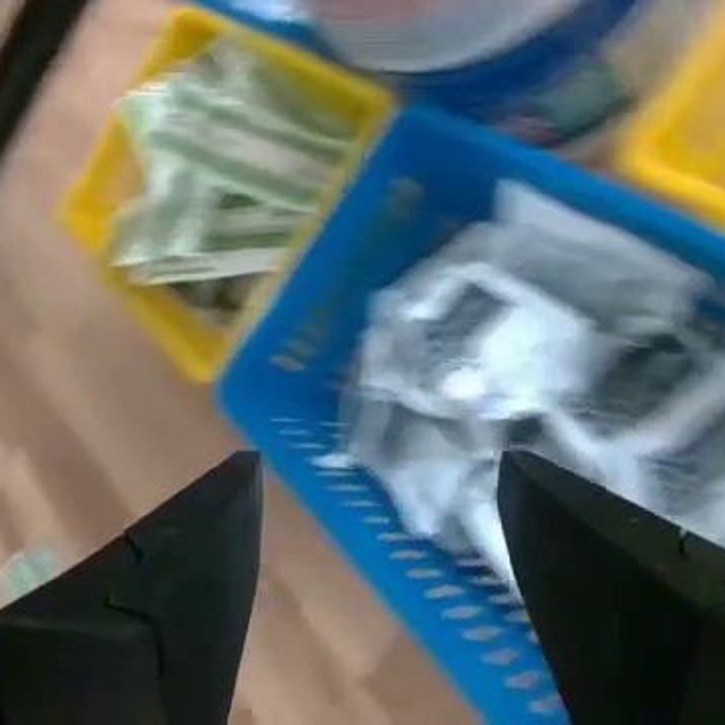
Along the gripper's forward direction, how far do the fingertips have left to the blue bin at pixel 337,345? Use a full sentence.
Only counting the approach direction, the blue bin at pixel 337,345 is forward of the fingertip plane by 121 millimetres.
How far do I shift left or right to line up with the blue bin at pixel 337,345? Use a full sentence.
The lateral move that lines the hand up with the blue bin at pixel 337,345 is 8 millimetres to the left.
